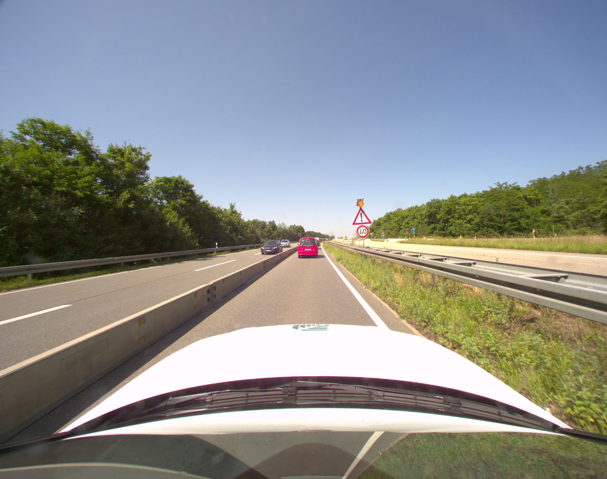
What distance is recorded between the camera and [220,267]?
13.1 metres

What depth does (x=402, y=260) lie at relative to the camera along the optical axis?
672cm

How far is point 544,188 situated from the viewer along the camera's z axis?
44182 mm

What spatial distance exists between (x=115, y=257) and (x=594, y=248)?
25086 millimetres

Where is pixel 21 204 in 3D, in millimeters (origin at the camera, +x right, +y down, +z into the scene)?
(-12808, -1489, 10164)

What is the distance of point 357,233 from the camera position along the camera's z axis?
519 inches

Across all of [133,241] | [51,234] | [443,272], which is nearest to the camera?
[443,272]

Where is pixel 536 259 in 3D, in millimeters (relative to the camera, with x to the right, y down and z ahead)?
(9299, 877, 9236)

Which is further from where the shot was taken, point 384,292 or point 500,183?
point 500,183

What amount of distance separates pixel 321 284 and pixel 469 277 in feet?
14.7

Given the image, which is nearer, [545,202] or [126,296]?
[126,296]

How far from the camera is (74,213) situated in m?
11.2

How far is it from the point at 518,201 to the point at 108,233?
55.4 meters

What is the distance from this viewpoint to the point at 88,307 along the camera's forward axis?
17.7ft

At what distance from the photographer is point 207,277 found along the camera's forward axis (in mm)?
9541

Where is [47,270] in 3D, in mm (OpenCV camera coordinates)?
(-10280, 1241, 8986)

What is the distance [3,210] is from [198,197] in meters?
19.5

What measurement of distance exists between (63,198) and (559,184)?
64.7m

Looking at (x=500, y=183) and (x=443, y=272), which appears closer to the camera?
(x=443, y=272)

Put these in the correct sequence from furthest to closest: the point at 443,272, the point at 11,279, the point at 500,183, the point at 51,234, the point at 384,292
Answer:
1. the point at 500,183
2. the point at 51,234
3. the point at 11,279
4. the point at 384,292
5. the point at 443,272

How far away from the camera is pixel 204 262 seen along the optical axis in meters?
16.1

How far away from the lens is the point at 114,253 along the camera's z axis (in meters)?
14.1

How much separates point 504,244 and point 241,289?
2029 centimetres
